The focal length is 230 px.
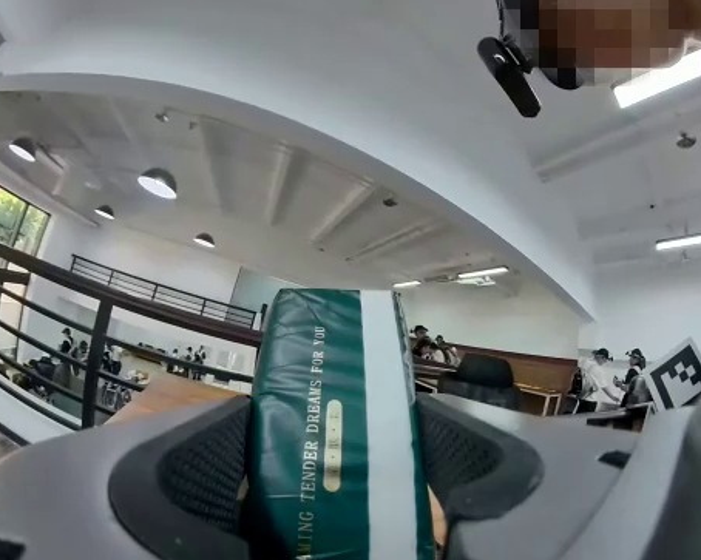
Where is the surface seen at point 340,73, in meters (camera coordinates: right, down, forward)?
(-0.048, -1.527, 1.387)

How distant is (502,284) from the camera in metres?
4.822

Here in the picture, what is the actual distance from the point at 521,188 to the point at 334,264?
18.890ft

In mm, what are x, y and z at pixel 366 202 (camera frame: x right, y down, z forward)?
(322, -1492, 4373)

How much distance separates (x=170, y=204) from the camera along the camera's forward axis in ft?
17.111

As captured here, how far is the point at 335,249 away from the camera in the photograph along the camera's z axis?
7070 millimetres

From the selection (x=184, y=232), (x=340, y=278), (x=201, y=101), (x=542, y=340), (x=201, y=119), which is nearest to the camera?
(x=201, y=101)

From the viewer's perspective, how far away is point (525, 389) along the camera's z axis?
13.058ft

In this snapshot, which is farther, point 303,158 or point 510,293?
point 510,293

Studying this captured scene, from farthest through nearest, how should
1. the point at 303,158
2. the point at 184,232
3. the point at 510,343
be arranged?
the point at 184,232, the point at 510,343, the point at 303,158

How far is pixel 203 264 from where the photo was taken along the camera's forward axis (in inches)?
225.50

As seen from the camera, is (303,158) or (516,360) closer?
(303,158)

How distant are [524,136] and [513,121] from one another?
0.269 metres

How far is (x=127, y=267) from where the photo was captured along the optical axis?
4705 mm

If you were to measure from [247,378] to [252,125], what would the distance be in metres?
1.454

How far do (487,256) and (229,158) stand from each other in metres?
5.702

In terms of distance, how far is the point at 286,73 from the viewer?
1.192 m

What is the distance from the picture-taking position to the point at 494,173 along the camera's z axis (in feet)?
6.609

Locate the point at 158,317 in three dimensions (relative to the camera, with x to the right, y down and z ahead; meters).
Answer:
(-0.859, 0.166, 0.843)

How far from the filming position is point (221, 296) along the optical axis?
19.300ft

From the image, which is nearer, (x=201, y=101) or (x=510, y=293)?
(x=201, y=101)

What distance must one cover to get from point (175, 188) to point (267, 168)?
2038 millimetres

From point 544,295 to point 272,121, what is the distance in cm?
581.0
